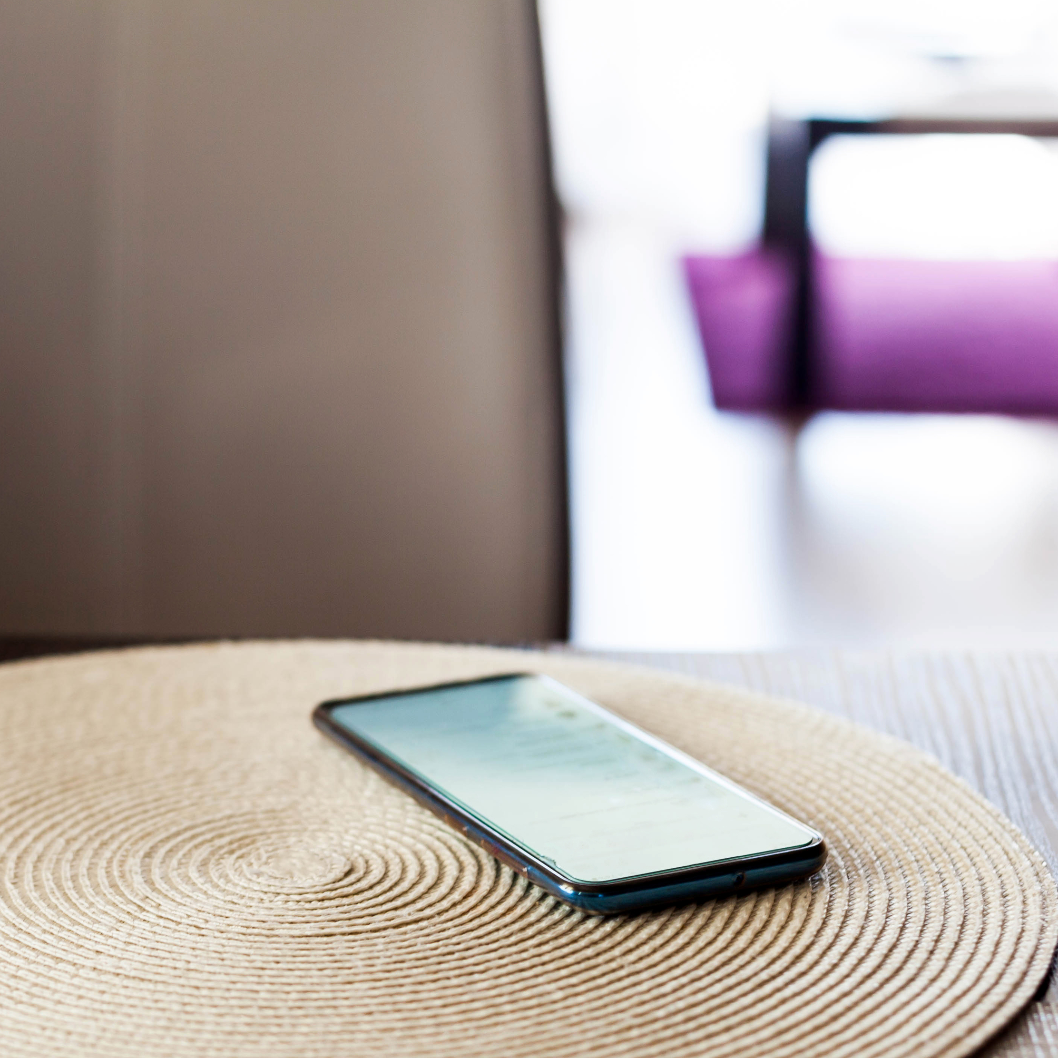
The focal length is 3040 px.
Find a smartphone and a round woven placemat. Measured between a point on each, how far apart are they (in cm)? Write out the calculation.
Smartphone: at (572, 791), depth: about 75.0 cm
Round woven placemat: at (256, 938), depth: about 69.1 cm
Offset in the image plane: about 8.3 cm
Depth offset = 75.0 - 69.1 = 5.9 cm
Total distance = sqrt(offset in the image plane^2 + depth offset^2) = sqrt(8.3^2 + 5.9^2) = 10.2 cm
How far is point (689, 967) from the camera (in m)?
0.674
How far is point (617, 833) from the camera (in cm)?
72.4
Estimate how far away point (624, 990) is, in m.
0.665
